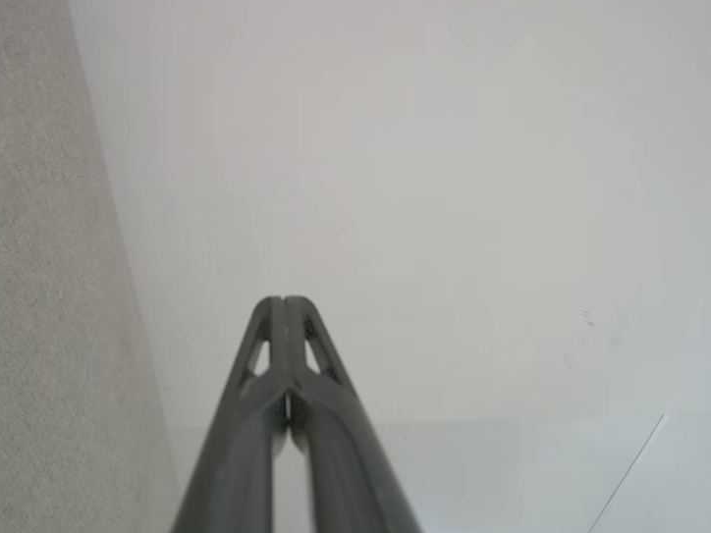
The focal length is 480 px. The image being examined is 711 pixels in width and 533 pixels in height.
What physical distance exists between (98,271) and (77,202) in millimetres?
61

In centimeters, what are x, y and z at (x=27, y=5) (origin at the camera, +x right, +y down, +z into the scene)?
(-19.1, -15.3, 24.7)

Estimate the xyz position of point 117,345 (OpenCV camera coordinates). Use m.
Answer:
(-0.196, 0.065, 0.379)

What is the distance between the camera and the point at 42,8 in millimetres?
267

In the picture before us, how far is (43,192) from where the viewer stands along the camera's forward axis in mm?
261

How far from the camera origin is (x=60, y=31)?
0.29m

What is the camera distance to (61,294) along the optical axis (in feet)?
0.93

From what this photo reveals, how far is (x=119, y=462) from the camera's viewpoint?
37.6 centimetres

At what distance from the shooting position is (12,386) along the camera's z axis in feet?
0.74

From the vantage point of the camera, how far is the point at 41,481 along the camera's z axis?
25.6cm

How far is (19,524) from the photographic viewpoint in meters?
0.23

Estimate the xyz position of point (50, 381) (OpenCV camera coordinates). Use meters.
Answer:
(-0.179, 0.068, 0.266)

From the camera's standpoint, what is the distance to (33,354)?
0.25 metres
